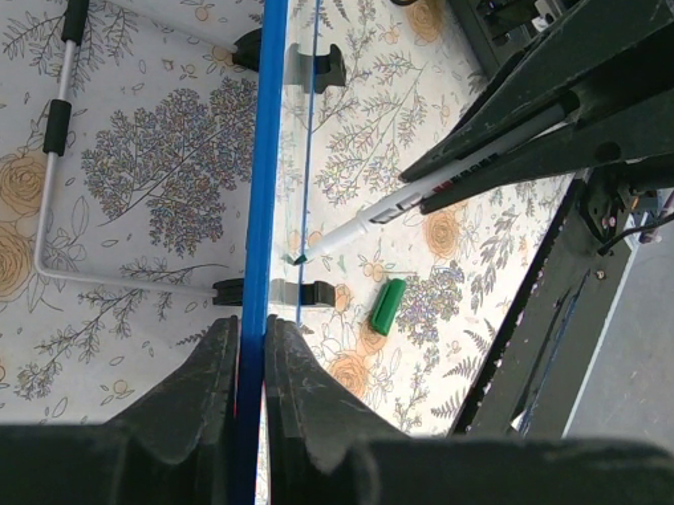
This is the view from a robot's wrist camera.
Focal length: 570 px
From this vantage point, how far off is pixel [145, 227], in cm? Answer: It's about 30.3 cm away.
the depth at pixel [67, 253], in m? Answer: Looks like 0.274 m.
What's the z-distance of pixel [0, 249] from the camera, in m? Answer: It's 0.254 m away.
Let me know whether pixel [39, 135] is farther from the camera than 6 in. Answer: yes
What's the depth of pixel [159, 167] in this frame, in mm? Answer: That's 310 mm.
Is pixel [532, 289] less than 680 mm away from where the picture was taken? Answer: yes
